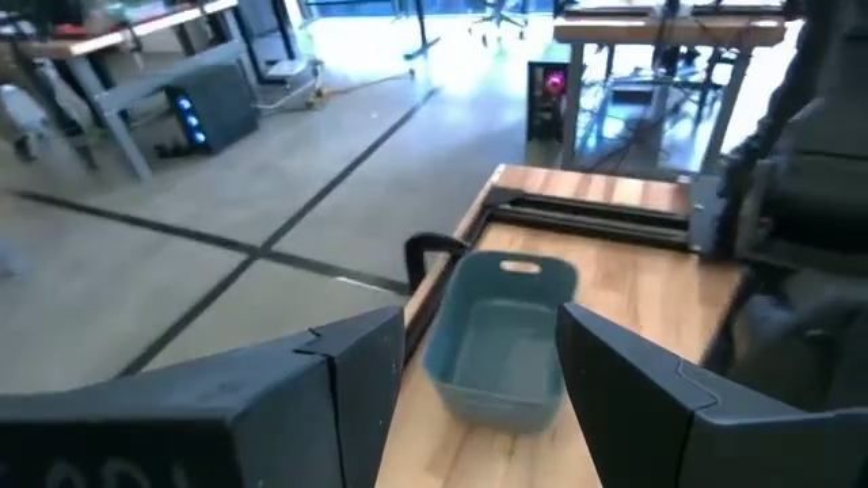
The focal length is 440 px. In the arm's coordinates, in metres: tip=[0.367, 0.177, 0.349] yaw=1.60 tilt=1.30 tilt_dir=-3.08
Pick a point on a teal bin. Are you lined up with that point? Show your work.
Teal bin: at (501, 343)
Going straight down, the gripper lands: below the image
Offset right in the image ≈ 0.031 m
Offset up in the image ≈ 0.293 m
Image right, in the arm's axes = (cos(yaw), sin(yaw)) = (cos(1.60), sin(1.60)) = (-0.029, 1.000)
Image up, in the arm's axes = (-sin(yaw), cos(yaw)) = (-1.000, -0.029)
Move = offset right · image right + offset up · image up = 0.031 · (-0.029, 1.000) + 0.293 · (-1.000, -0.029) = (-0.294, 0.023) m
Target = tip + move = (0.367, 0.177) + (-0.294, 0.023) = (0.073, 0.200) m
Distance to move = √((-0.294)² + 0.023²) = 0.295 m
Lined up (within 0.02 m)? 0.295 ≥ 0.02, so no
